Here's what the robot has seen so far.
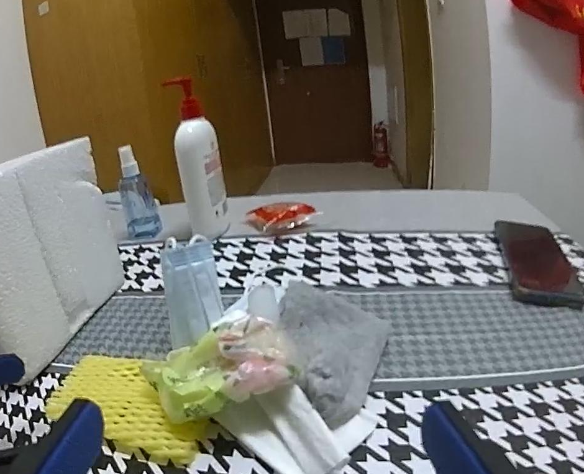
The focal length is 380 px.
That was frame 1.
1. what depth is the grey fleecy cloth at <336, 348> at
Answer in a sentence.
In camera coordinates, the grey fleecy cloth at <336, 348> has a depth of 0.22 m.
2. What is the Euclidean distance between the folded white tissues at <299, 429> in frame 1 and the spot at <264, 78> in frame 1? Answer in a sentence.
Measured point to point, the folded white tissues at <299, 429> in frame 1 and the spot at <264, 78> in frame 1 are 3.95 m apart.
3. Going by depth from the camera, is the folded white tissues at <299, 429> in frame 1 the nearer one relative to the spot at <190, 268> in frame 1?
Yes.
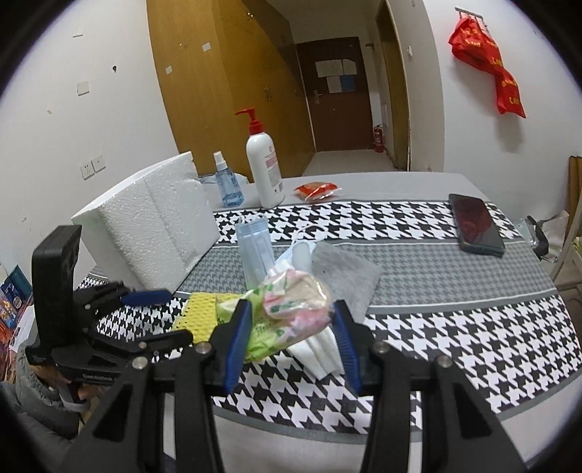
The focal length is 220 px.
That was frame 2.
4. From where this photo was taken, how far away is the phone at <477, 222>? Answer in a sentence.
The distance from the camera to the phone at <477, 222> comes out to 0.26 m.
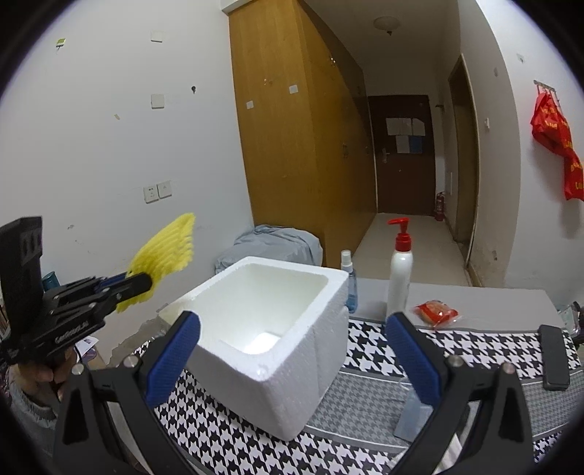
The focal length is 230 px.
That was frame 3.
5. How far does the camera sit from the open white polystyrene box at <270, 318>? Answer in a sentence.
In this image, the depth of the open white polystyrene box at <270, 318> is roughly 0.37 m.
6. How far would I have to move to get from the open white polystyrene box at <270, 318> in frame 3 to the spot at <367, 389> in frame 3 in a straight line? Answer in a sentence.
From the open white polystyrene box at <270, 318> in frame 3 to the spot at <367, 389> in frame 3 it is 0.20 m.
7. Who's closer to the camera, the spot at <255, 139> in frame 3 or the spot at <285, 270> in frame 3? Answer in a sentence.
The nearer to the camera, of the spot at <255, 139> in frame 3 and the spot at <285, 270> in frame 3, is the spot at <285, 270> in frame 3.
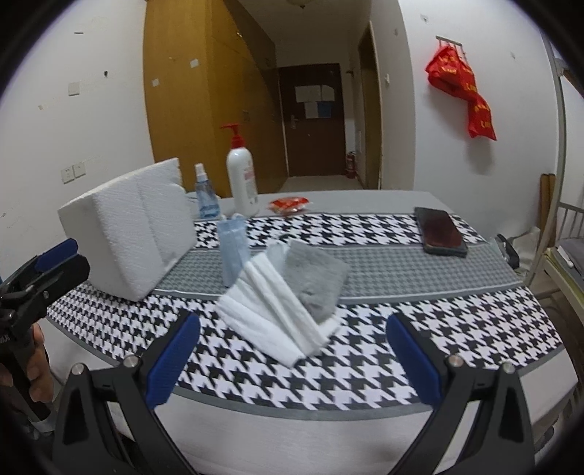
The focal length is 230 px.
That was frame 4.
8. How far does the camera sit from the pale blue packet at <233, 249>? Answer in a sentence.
In camera coordinates, the pale blue packet at <233, 249> has a depth of 0.25 m.
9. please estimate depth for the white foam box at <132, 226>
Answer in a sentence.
In this image, the depth of the white foam box at <132, 226> is roughly 0.24 m.
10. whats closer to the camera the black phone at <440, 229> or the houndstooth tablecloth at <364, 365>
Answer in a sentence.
Between the black phone at <440, 229> and the houndstooth tablecloth at <364, 365>, the lens is nearest to the houndstooth tablecloth.
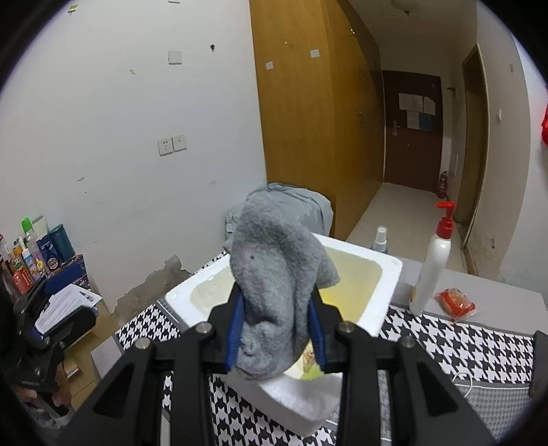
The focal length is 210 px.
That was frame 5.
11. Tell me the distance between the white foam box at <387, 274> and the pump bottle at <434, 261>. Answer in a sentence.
From the white foam box at <387, 274> to the pump bottle at <434, 261> it is 0.14 m.
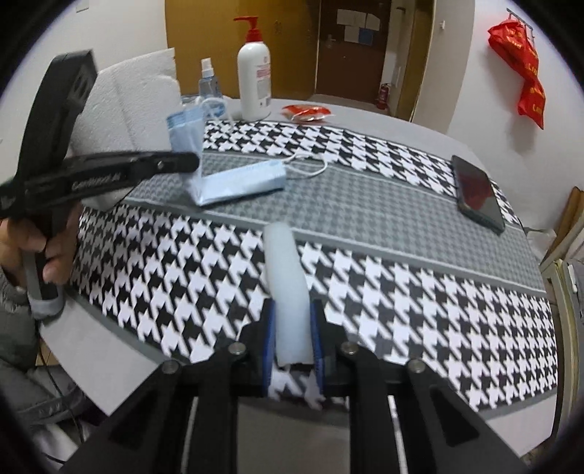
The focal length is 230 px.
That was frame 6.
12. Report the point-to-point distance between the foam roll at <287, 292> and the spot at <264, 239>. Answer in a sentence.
The distance separating the foam roll at <287, 292> and the spot at <264, 239> is roughly 0.06 m.
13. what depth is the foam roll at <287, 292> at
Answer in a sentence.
Measured from the camera, the foam roll at <287, 292> is 0.12 m away.
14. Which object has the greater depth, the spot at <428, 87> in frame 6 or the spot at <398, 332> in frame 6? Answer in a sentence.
Between the spot at <428, 87> in frame 6 and the spot at <398, 332> in frame 6, the one lying at greater depth is the spot at <428, 87> in frame 6.
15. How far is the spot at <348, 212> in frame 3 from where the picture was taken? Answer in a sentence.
The spot at <348, 212> in frame 3 appears at a camera distance of 2.08 m.
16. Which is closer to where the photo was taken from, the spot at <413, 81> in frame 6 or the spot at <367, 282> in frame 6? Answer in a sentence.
Between the spot at <413, 81> in frame 6 and the spot at <367, 282> in frame 6, the lens is nearest to the spot at <367, 282> in frame 6.
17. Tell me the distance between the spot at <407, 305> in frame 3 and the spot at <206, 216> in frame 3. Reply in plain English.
Straight-line distance, the spot at <407, 305> in frame 3 to the spot at <206, 216> in frame 3: 1.27 m.
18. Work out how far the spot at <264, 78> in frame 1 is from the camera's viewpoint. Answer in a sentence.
The photo places the spot at <264, 78> in frame 1 at a depth of 3.71 m.
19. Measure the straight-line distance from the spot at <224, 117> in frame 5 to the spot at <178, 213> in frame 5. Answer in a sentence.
The distance of the spot at <224, 117> in frame 5 from the spot at <178, 213> in frame 5 is about 0.68 m.
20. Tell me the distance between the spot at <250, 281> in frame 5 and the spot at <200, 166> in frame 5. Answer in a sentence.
From the spot at <250, 281> in frame 5 to the spot at <200, 166> in frame 5 it is 1.20 m.
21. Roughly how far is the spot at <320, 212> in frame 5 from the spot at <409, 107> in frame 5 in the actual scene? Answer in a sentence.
The distance separating the spot at <320, 212> in frame 5 and the spot at <409, 107> in frame 5 is roughly 2.95 m.
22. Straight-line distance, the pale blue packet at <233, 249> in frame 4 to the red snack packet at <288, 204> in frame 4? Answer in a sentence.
From the pale blue packet at <233, 249> in frame 4 to the red snack packet at <288, 204> in frame 4 it is 0.22 m.
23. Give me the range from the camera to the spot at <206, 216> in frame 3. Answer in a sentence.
The range from the camera to the spot at <206, 216> in frame 3 is 1.35 m.
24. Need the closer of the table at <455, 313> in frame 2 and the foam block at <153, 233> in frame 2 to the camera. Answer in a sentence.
In the comparison between the table at <455, 313> in frame 2 and the foam block at <153, 233> in frame 2, the closer to the camera is the table.
